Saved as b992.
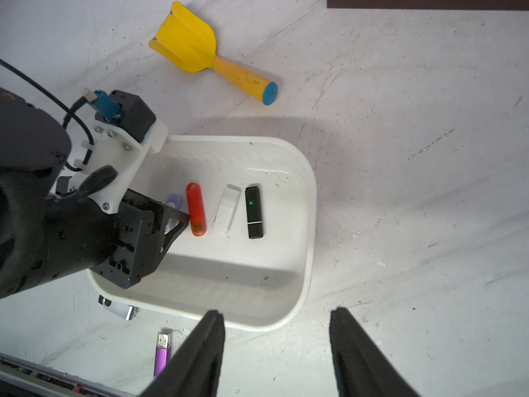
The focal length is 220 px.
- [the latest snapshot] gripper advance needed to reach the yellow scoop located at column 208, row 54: 11.6 inches
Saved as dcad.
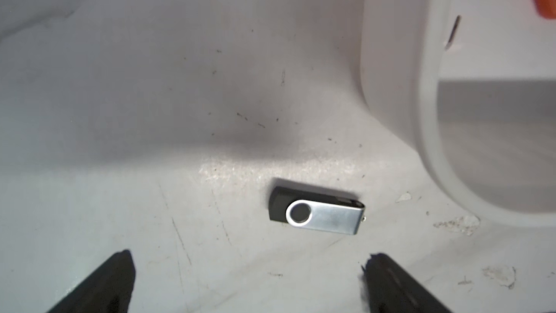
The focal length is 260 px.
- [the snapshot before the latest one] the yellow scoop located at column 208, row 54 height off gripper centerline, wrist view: Up: 4.4 inches
